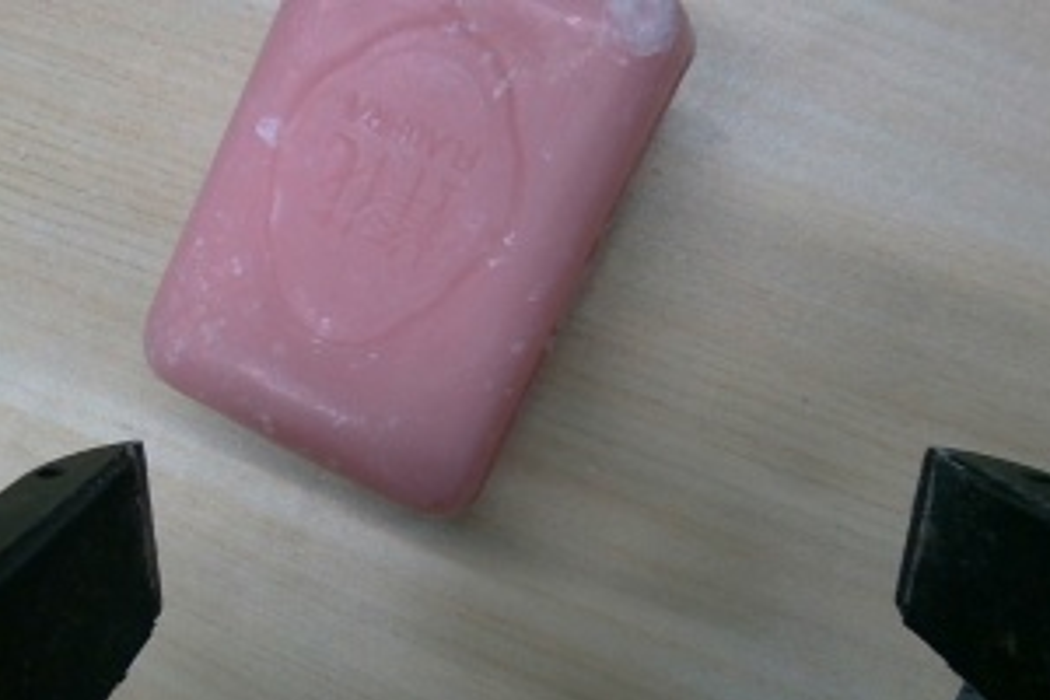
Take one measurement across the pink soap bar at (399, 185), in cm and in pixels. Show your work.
Real size ≈ 5.2 cm
Endpoints: (239, 107), (582, 274)
Size in pixels = √((582 − 239)² + (274 − 107)²) = 381 px
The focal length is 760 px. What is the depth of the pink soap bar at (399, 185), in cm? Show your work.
Depth = focal length × real size ÷ size in pixels = 760 × 5.2 ÷ 381 = 10.4 cm
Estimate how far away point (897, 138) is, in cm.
12.0
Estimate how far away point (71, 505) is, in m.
0.074
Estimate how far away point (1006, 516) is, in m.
0.073
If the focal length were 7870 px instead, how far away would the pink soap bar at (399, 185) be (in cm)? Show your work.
Depth = focal length × real size ÷ size in pixels = 7870 × 5.2 ÷ 381 = 107.4 cm
